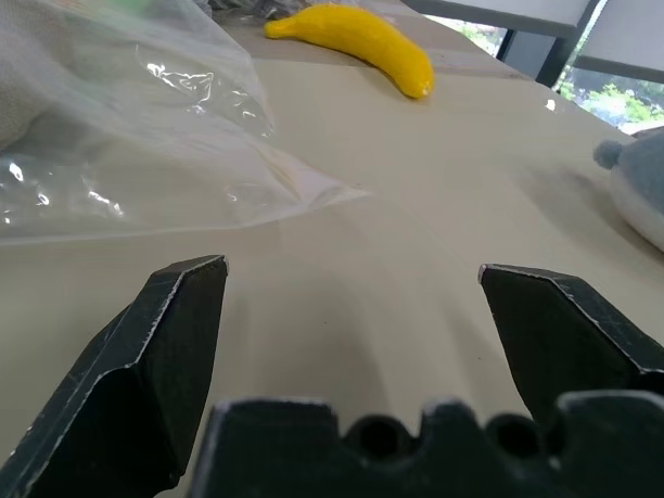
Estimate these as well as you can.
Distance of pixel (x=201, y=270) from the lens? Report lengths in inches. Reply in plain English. Somewhere near 3.3 in.
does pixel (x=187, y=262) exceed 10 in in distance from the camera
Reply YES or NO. NO
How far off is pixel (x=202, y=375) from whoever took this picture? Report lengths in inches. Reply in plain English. Depth: 3.1 in.
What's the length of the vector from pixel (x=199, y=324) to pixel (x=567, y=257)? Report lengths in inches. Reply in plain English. I'd say 6.6 in.
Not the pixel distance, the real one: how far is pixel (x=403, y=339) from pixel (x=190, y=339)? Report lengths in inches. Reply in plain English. Just about 2.8 in.
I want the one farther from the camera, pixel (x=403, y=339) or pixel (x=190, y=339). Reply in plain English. Pixel (x=403, y=339), by depth.
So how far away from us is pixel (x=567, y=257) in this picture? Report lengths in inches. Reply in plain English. 7.4 in, roughly.
